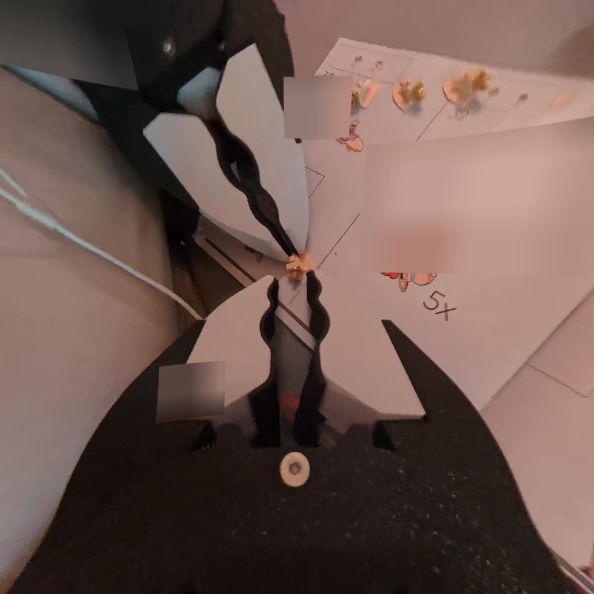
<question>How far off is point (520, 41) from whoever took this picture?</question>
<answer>130 mm</answer>
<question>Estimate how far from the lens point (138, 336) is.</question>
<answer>109 mm</answer>
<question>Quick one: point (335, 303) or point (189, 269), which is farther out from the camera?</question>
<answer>point (189, 269)</answer>
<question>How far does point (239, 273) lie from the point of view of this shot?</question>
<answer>167 mm</answer>
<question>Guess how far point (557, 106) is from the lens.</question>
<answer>117 mm</answer>
